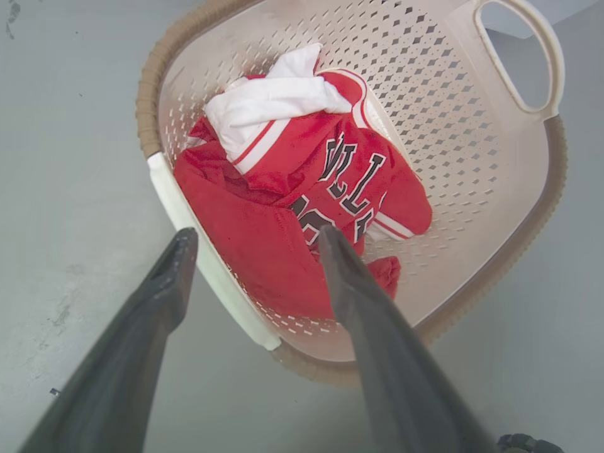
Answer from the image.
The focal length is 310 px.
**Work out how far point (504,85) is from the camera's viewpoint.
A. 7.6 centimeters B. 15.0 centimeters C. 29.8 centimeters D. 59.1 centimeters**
C.

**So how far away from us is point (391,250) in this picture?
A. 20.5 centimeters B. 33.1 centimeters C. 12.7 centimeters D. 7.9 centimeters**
B.

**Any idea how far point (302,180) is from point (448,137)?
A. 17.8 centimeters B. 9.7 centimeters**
A.

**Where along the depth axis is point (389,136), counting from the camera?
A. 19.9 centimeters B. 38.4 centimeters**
B.

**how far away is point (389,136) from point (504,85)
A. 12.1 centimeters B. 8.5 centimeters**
A.

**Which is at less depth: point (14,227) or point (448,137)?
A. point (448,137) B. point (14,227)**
B.

